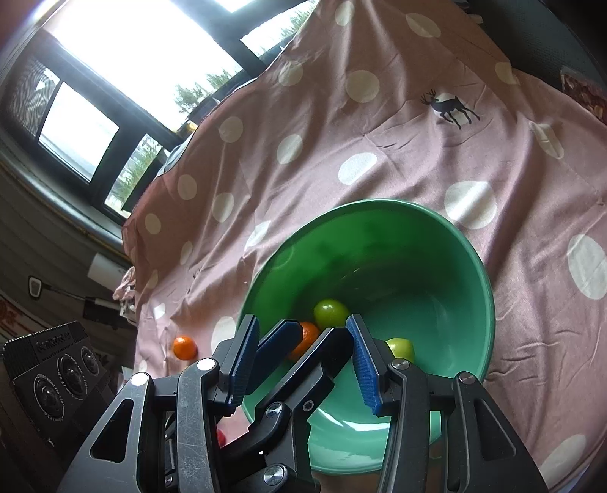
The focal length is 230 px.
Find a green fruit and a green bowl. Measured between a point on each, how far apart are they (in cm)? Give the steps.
Green fruit: pixel (329, 312), depth: about 21.3 cm
Green bowl: pixel (395, 261), depth: about 21.4 cm
Difference in the image plane: about 8.0 cm
Depth difference = 21.4 - 21.3 = 0.1 cm
Distance = sqrt(difference in the image plane^2 + depth difference^2) = sqrt(8.0^2 + 0.1^2) = 8.0 cm
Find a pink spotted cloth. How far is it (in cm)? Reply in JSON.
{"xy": [336, 125], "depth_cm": 39.4}
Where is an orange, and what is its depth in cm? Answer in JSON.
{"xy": [184, 346], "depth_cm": 35.2}
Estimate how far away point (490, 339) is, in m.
0.082
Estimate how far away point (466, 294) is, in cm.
13.4
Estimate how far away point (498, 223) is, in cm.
16.3
